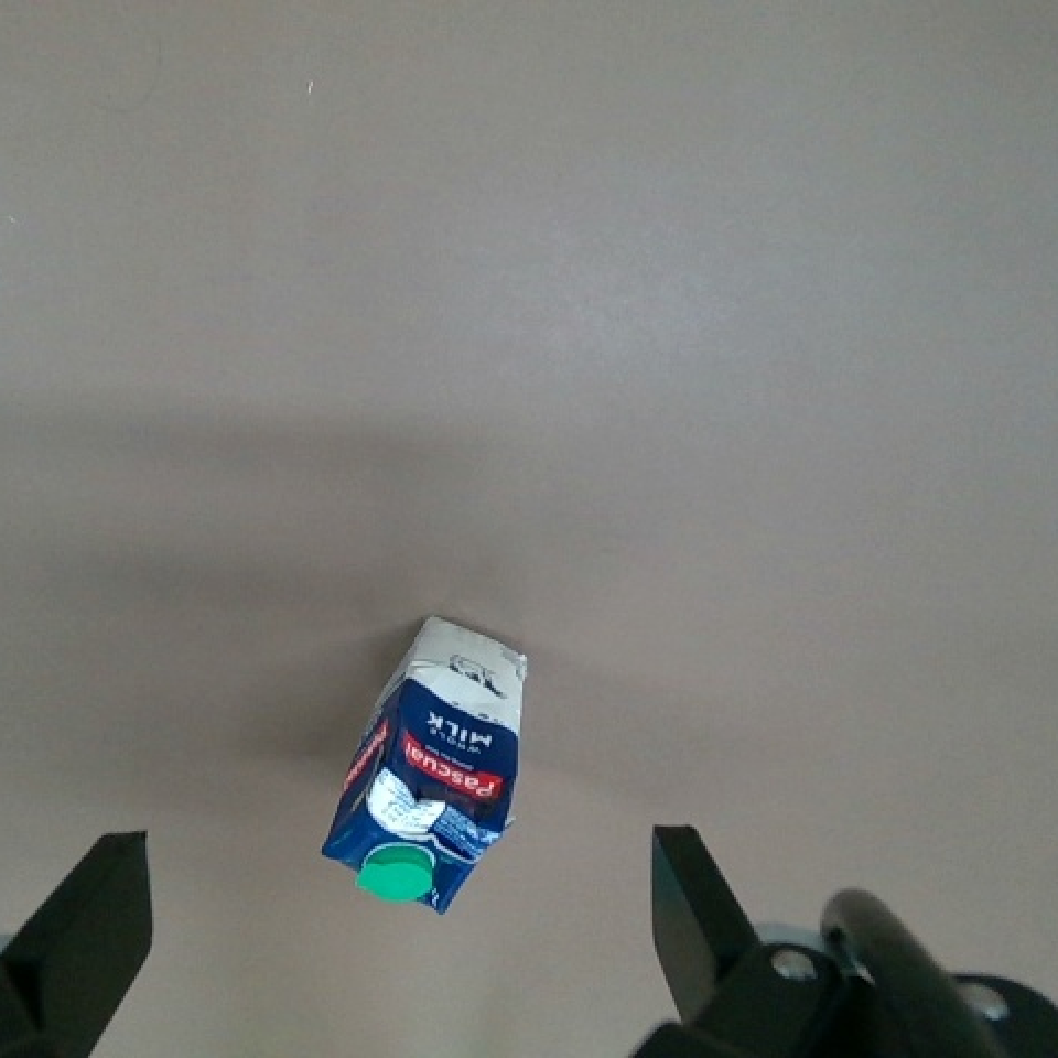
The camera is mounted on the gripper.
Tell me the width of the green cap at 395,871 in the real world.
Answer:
1.3 in
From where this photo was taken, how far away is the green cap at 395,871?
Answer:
15.3 in
